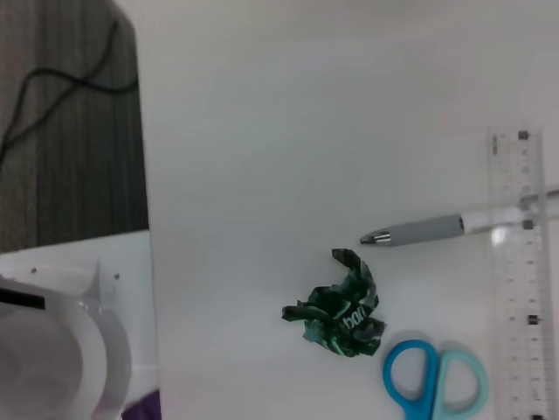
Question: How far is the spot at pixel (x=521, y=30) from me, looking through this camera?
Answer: Approximately 32.8 cm

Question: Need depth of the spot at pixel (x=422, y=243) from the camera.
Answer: Approximately 29.6 cm

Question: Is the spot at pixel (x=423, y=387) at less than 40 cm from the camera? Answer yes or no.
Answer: Yes

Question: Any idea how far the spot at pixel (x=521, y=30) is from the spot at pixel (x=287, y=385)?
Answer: Approximately 25.3 cm

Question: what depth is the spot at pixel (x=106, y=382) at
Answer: Approximately 70.6 cm

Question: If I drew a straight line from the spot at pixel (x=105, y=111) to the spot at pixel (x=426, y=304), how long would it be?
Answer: Approximately 106.0 cm

